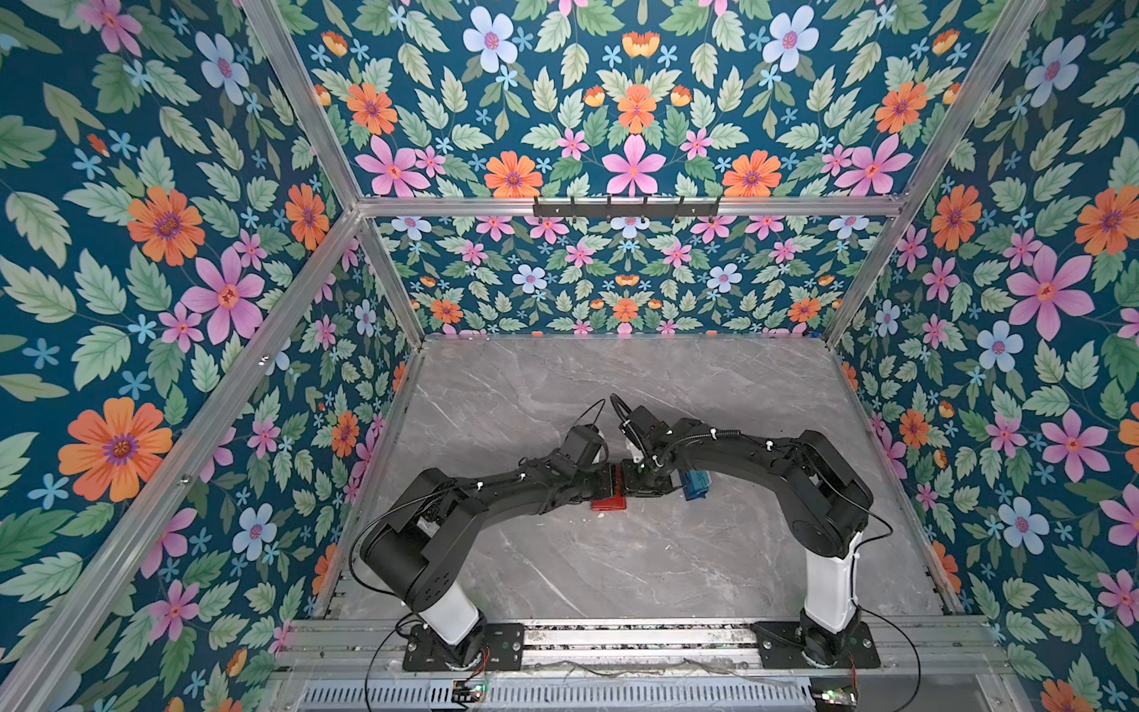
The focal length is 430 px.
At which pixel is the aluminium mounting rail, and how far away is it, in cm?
(567, 648), 76.9 cm
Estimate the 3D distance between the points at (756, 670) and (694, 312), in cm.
81.9
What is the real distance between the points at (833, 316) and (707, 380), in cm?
41.5
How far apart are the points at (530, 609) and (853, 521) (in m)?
0.58
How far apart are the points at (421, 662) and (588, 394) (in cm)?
63.7
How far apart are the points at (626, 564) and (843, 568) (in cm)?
41.6
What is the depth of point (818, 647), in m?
0.66
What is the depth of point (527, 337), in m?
1.26
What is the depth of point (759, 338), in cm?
126.3
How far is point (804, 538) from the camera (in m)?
0.54
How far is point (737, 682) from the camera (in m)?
0.73
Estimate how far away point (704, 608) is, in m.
0.81
